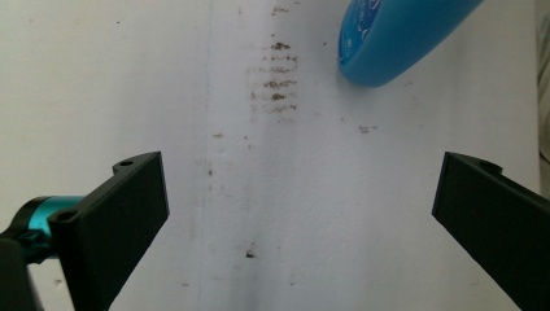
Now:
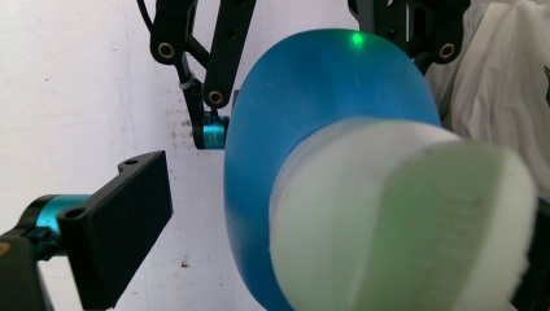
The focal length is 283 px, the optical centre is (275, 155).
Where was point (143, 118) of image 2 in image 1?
[220, 75]
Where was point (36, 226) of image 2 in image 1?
on the gripper
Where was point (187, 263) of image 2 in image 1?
[253, 253]
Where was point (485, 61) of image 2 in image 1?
out of view
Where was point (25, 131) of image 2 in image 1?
[85, 77]
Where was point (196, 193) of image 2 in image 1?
[272, 167]
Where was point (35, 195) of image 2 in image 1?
[84, 152]
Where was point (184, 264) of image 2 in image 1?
[250, 254]
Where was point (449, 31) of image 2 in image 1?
moved
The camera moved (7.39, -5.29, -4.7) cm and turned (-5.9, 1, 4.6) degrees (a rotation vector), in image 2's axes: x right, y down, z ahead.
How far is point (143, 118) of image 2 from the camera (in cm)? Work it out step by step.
Same point in image 1: (220, 75)
Lens distortion: small
Corrected for the turn = (220, 75) rotated by (5.9, -1, -4.6) degrees = (205, 47)
Shift in y = 47 - 118 = -71 px
Pixels from centre = 47 - 155 = -108 px
Depth = (focal length * move down - pixels from centre * move ahead) / shift = (283 * (-5.29) - (-108) * (-4.7)) / (-71) = (-1497.07 - 507.6) / (-71) = -2004.67 / (-71) = 28.2 cm
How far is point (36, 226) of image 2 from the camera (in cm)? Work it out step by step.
Same point in image 1: it moves with the camera, so can't triangulate
Depth by eye: about 7.0 cm
